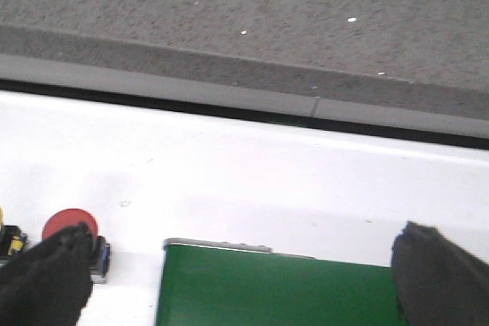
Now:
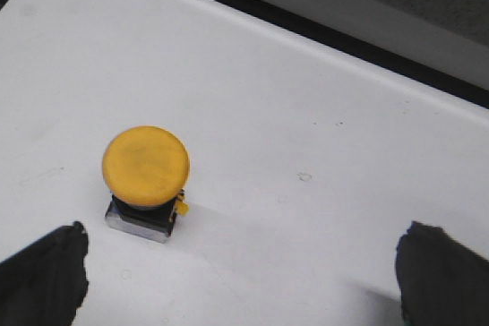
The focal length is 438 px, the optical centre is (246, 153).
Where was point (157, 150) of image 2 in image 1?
out of view
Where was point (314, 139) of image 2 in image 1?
[131, 175]
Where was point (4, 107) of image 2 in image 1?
out of view
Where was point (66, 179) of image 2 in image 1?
out of view
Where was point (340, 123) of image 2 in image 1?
[151, 159]
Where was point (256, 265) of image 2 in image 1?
hidden
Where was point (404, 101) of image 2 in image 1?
[199, 133]
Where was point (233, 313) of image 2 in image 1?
hidden
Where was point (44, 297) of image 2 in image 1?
on the gripper
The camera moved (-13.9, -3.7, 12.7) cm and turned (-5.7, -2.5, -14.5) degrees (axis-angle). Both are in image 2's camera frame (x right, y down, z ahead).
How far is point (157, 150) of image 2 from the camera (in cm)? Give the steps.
In image 1: out of view, so can't triangulate
Depth by eye ≈ 19.8 cm
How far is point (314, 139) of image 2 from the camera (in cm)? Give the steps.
In image 1: (131, 175)
Lens distortion: small
With the camera's turn undone = (131, 175) rotated by (5.7, 2.5, 14.5) degrees = (154, 105)
Parallax in x = 154 − 314 = -160 px
Pixels from centre = 154 − 246 = -92 px
Depth = (focal length × move right − pixels from centre × move ahead) / parallax = (438 × (-13.9) − (-92) × 12.7) / (-160) = (-6088.2 − (-1168.4)) / (-160) = -4919.8 / (-160) = 30.7 cm
